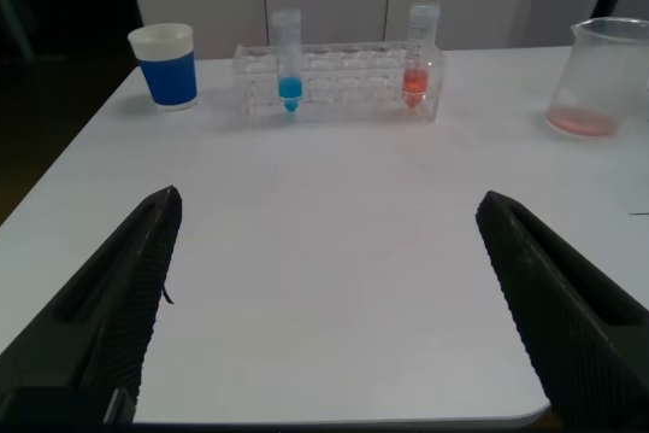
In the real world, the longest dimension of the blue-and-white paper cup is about 11 centimeters.
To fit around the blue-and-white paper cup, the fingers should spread 6 centimeters.
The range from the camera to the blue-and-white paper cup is 45 centimeters.
